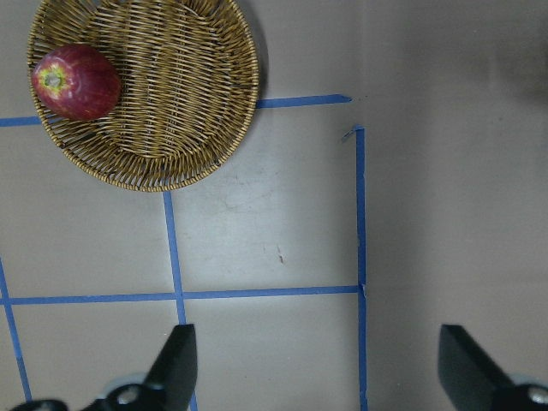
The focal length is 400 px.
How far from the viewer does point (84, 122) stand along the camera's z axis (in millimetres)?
463

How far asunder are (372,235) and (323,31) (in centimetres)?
24.9

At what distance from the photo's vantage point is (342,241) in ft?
1.637

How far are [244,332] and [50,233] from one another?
0.286 m

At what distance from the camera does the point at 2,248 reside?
521 mm

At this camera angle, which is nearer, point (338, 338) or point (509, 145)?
point (509, 145)

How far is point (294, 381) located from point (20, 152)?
1.525 ft

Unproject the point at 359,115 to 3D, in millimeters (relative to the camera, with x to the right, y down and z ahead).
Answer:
(95, -105, 463)

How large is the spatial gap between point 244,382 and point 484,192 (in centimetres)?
40.2

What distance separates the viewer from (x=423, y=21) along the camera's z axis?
1.436 ft

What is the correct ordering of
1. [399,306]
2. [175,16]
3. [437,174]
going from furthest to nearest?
[399,306] > [437,174] > [175,16]

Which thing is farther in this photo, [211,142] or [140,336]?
[140,336]

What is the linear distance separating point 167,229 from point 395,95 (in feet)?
1.057

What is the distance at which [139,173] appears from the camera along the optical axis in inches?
18.44

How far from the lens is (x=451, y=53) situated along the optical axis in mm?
444

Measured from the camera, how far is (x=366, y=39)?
1.459ft

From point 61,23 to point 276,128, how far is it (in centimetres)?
26.0

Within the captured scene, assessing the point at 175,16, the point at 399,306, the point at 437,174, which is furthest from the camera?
the point at 399,306

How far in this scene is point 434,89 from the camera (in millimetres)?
453

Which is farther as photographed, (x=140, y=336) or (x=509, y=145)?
(x=140, y=336)

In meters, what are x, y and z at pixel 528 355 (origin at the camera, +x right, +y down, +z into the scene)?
(0.333, 0.201, 0.523)

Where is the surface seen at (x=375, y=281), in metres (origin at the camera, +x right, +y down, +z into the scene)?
(0.125, 0.099, 0.509)

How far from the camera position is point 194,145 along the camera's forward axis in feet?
1.543
